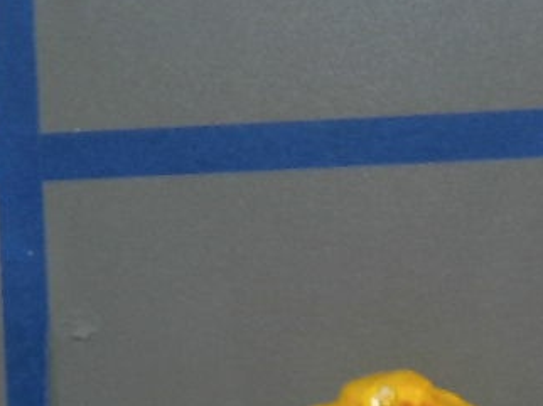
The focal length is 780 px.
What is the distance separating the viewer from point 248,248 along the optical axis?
16.5cm

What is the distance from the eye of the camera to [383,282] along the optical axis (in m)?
0.162

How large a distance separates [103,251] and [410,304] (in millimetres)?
66

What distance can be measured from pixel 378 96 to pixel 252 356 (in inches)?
2.40

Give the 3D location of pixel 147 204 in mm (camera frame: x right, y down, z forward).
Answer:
(-26, 0, 167)

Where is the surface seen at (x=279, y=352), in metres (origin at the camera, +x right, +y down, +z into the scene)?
(0.002, 0.032, 0.164)

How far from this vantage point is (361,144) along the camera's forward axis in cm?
16.2

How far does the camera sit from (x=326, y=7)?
6.42 inches

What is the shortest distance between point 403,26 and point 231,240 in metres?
0.058

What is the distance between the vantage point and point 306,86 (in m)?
0.163

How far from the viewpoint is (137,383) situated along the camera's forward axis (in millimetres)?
167

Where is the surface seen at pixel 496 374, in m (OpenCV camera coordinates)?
(0.047, 0.036, 0.160)

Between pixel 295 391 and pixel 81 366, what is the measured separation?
4.6 cm

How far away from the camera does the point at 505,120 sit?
0.159 meters

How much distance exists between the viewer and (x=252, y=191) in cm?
16.5

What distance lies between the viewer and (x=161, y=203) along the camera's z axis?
0.167m

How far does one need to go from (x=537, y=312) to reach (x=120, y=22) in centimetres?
10.7

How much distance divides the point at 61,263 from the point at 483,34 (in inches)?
3.97
